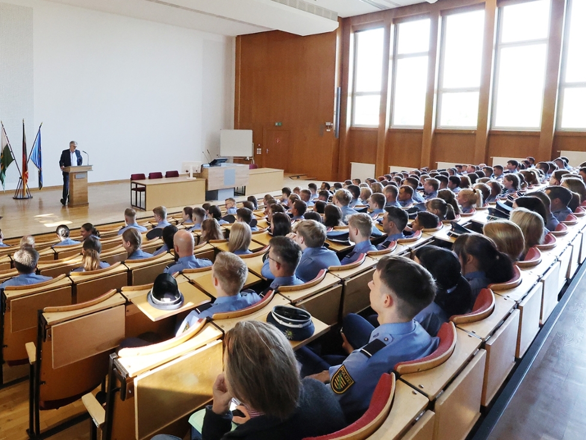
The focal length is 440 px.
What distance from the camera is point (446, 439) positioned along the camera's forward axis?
162 centimetres

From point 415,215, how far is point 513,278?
7.44 ft

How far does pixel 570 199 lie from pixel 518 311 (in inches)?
109

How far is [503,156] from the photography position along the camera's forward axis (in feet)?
36.8

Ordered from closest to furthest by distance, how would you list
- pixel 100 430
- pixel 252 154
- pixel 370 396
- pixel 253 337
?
pixel 253 337 < pixel 370 396 < pixel 100 430 < pixel 252 154

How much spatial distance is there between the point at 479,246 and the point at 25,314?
2.86m

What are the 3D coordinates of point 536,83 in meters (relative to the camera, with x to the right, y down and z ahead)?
(5.82, -3.26, 10.52)

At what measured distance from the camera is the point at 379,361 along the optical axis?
166 cm

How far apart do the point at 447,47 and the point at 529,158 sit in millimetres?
4035

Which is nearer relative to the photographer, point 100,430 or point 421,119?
point 100,430

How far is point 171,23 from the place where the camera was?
1291cm

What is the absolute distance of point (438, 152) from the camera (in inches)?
485

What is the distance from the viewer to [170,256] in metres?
3.80

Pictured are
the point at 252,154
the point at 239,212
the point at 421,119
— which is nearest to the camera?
the point at 239,212

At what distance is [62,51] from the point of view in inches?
435

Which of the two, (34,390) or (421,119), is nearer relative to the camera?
(34,390)

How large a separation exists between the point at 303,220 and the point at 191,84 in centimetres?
1193

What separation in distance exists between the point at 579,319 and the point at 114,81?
483 inches

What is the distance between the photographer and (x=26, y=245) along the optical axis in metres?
3.81

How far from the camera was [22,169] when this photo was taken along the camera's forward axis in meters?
9.74

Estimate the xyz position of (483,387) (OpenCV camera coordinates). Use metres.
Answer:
(0.84, 0.74, 1.95)

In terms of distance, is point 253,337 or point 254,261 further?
point 254,261

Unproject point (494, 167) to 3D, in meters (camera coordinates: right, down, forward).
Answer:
(3.97, -1.04, 8.68)
